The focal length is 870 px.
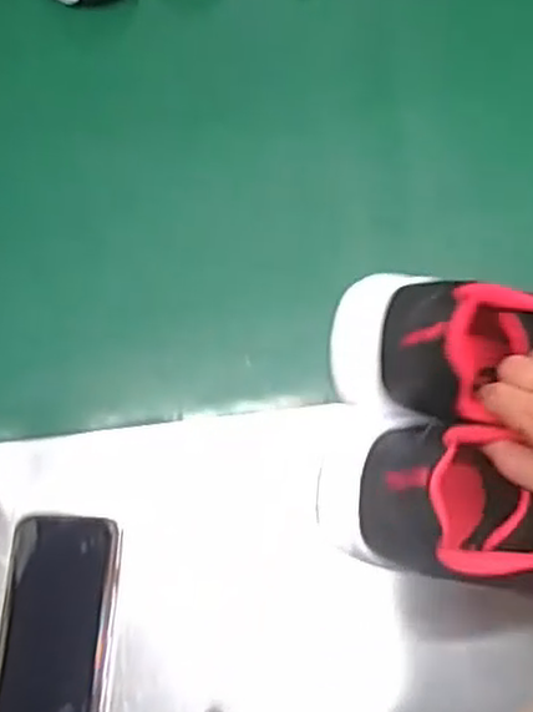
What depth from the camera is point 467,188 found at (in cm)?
73.2

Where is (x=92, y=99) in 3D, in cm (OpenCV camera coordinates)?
(-16.2, -24.5, 82.9)

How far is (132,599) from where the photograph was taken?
69.7 cm

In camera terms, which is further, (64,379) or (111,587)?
(64,379)

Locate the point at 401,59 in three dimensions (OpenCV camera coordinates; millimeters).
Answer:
(123, -273, 765)

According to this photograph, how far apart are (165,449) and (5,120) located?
0.353 meters

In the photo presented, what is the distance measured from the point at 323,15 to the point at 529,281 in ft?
1.057

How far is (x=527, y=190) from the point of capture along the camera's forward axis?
72.3cm

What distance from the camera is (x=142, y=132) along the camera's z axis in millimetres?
816

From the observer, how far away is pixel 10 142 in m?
0.825

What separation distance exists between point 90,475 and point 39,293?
17.3 centimetres

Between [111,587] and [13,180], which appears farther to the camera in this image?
[13,180]

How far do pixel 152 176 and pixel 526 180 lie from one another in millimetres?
337

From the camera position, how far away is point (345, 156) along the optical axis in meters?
0.767

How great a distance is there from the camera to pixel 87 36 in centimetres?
83.5

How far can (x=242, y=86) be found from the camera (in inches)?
31.97

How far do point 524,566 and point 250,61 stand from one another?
21.36 inches

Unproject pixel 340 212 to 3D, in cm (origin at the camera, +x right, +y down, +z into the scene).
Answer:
(6.6, -12.7, 75.5)

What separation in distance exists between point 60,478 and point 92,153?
29.4 centimetres

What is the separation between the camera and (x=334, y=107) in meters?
0.782
